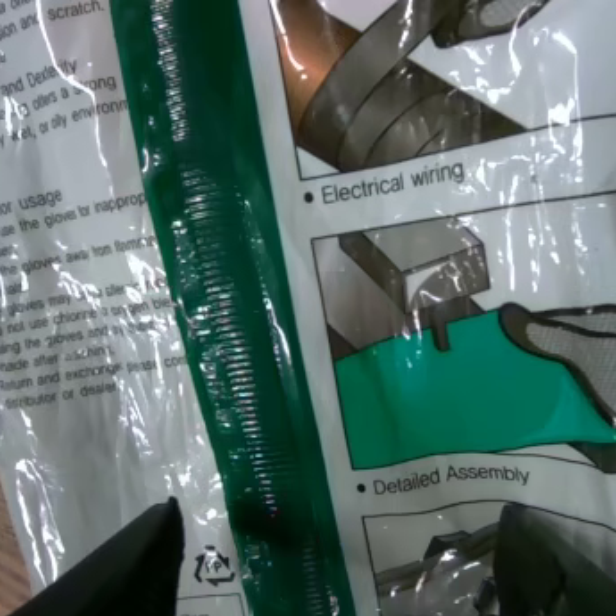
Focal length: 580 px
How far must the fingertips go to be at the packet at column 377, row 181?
Straight-line range from the fingertips to the packet at column 377, row 181: 5.6 cm.
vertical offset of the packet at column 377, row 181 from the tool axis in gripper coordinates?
For the arm to point straight at the packet at column 377, row 181, its up/down shift in the gripper's frame is 5.4 cm up.
